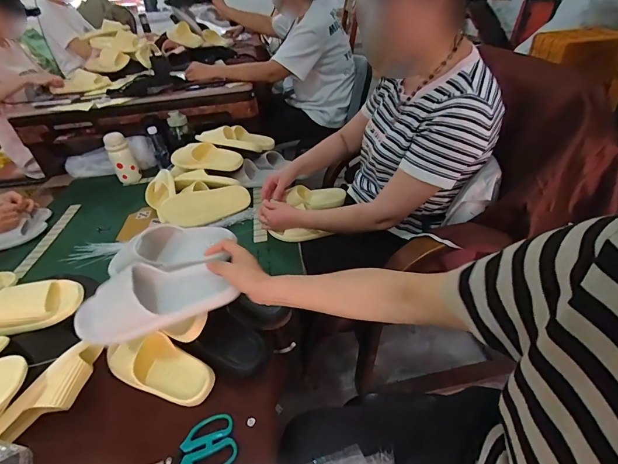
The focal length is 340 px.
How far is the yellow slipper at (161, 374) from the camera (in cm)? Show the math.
Opposite edges: (110, 346), (208, 395)
True size across the line of sight ≈ 20.4 cm
Size in the image = √((208 - 110)² + (395 - 346)²) = 110 px
Distance = focal length · true size / size in the image = 340 · 20.4 / 110 = 63.1 cm
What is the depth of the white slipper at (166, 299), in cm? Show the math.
Opposite edges: (76, 334), (225, 279)
True size across the line of sight ≈ 25.6 cm
Size in the image = √((225 - 76)² + (334 - 279)²) = 159 px
Distance = focal length · true size / size in the image = 340 · 25.6 / 159 = 54.7 cm
